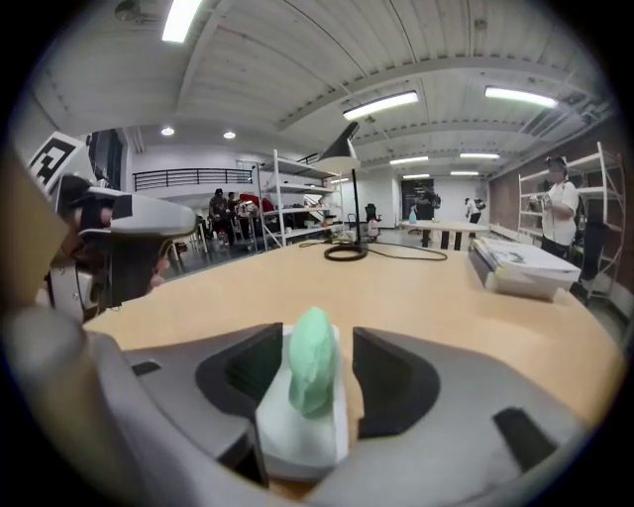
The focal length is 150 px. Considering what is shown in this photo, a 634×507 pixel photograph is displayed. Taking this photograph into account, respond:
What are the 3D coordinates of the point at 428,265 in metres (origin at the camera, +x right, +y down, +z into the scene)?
(0.306, 0.036, 0.353)

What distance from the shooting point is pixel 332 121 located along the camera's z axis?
8.601 ft

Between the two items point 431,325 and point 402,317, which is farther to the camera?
point 402,317

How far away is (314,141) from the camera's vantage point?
3.432 m

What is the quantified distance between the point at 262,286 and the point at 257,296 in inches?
1.75

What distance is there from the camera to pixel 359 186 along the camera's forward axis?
217.56 inches

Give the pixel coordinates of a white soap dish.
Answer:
[296, 436]

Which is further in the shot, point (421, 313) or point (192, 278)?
point (192, 278)

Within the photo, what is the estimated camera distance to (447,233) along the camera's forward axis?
1.221 meters

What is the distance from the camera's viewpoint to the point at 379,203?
5262 mm

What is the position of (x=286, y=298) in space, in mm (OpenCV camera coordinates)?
(-58, 89, 283)

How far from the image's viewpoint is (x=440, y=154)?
3550 millimetres

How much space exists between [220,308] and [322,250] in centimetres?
42.8

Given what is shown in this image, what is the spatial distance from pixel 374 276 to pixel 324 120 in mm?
3663

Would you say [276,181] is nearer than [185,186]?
Yes

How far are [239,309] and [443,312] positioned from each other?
349 millimetres

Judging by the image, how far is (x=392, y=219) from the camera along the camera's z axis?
515.4cm

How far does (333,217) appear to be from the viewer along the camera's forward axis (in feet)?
11.903
